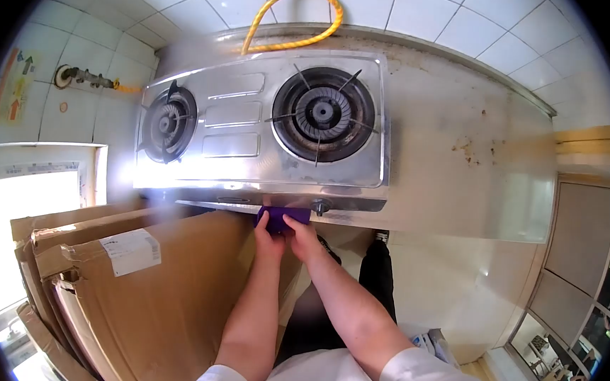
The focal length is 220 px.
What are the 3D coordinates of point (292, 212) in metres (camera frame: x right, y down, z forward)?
(-0.033, 0.056, 0.552)

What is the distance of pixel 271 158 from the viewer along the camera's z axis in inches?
18.40

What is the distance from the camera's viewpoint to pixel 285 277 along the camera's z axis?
3.720ft

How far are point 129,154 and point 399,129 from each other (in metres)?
0.911

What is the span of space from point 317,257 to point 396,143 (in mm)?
513

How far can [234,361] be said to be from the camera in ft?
0.816

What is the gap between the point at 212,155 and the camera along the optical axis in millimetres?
489

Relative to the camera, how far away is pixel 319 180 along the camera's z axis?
462 mm

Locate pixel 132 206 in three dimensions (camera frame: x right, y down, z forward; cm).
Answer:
(-55.3, 4.1, 53.9)

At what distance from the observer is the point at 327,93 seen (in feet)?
1.449

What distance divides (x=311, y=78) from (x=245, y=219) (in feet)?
1.332

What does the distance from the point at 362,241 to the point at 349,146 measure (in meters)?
0.957

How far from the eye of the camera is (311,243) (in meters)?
0.490

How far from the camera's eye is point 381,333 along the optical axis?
280mm

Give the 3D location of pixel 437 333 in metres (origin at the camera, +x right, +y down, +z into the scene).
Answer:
(1.171, 1.227, 1.336)

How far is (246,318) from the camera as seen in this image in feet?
1.080

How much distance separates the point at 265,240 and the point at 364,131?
0.339 meters

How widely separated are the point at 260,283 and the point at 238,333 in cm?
12.2
